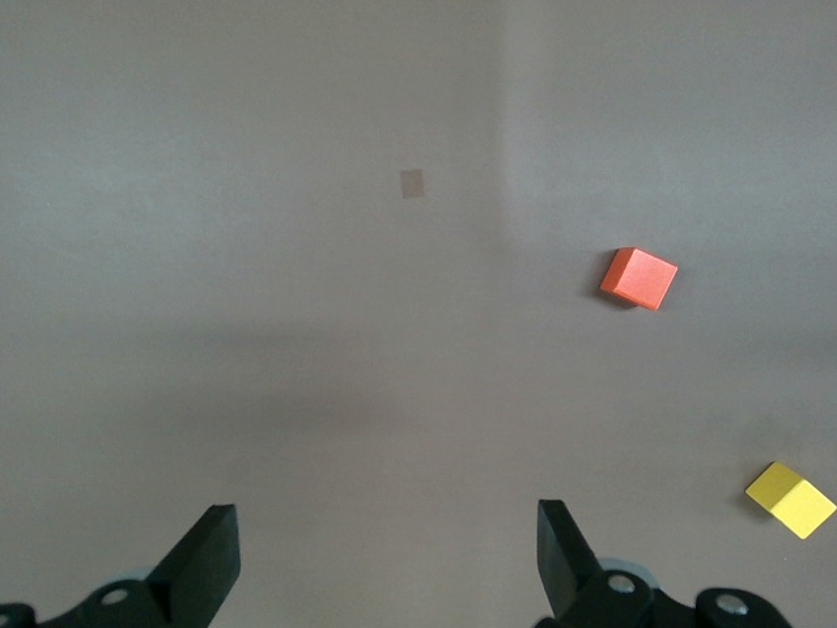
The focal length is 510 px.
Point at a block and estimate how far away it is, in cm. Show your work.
Position in the image: (780, 489)
Edge pixels: (777, 517), (806, 480)
Apparent size = √((806 − 777)² + (517 − 480)²) = 47 px
Real size ≈ 4.9 cm
Depth = focal length × real size ÷ apparent size = 510 × 4.9 ÷ 47 = 53.2 cm
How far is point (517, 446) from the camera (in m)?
0.581
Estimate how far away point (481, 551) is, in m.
0.600
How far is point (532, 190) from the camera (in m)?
0.543
